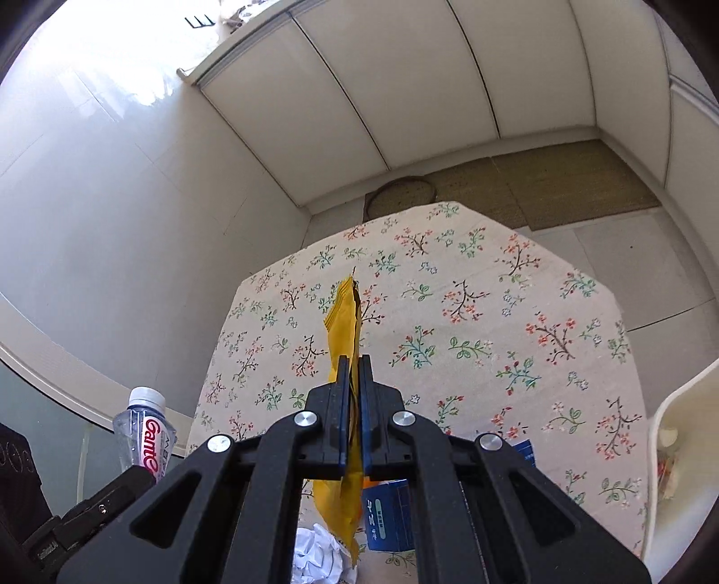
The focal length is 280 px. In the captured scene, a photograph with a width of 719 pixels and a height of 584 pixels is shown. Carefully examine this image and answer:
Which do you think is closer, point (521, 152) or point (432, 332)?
point (432, 332)

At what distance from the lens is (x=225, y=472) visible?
0.054 m

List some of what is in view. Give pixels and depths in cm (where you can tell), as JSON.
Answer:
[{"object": "floral-clothed table", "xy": [494, 324], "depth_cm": 25.4}, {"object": "blue carton", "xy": [388, 516], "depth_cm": 14.3}, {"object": "yellow snack wrapper", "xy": [343, 324]}]

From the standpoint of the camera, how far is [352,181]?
938mm

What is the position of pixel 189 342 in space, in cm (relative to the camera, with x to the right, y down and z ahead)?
(-38.8, 10.7, 56.5)

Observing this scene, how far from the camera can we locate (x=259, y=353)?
1.296 ft

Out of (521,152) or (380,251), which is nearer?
(380,251)

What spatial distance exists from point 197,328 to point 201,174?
1.435 ft

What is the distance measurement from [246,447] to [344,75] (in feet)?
2.851

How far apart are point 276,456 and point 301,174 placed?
100.7cm

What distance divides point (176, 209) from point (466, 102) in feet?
2.847

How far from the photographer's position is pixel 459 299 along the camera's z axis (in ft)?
0.957

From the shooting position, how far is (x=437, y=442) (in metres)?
0.067

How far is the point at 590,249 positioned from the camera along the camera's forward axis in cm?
46.2

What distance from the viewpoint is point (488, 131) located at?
0.692 m

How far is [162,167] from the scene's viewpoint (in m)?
0.534

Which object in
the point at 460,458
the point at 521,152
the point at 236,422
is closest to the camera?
the point at 460,458

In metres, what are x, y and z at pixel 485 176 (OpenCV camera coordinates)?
(0.421, -0.389, 0.760)
